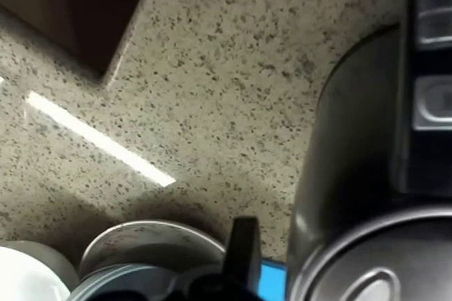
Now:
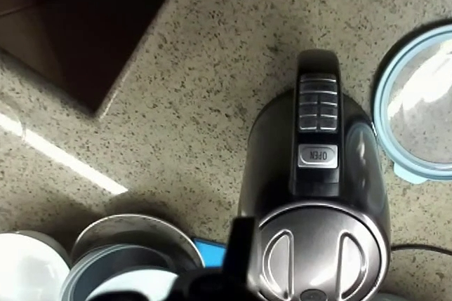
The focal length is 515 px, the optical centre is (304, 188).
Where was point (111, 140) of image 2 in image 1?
[124, 116]
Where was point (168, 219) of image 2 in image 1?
[204, 229]
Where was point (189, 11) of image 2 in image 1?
out of view
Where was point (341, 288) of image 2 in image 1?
out of view
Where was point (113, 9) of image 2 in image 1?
out of view
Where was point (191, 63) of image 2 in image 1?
out of view
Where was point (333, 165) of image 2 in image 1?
out of view
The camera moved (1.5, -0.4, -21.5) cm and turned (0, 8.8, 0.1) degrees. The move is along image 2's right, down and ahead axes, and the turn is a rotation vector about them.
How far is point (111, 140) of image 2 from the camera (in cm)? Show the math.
Match in image 1: (124, 116)
Lens distortion: small
With the camera's turn undone = (124, 116) rotated by (0, -8.8, -0.1) degrees = (29, 111)
Parallax in x = 29 - 111 = -82 px
Pixels from centre = 29 - 304 = -275 px
Depth = (focal length * move right - pixels from centre * move ahead) / parallax = (515 * 1.5 - (-275) * (-21.5)) / (-82) = (772.5 - 5912.5) / (-82) = -5140 / (-82) = 62.7 cm
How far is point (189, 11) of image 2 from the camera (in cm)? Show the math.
Match in image 1: out of view, so can't triangulate
Depth by eye: about 56.1 cm
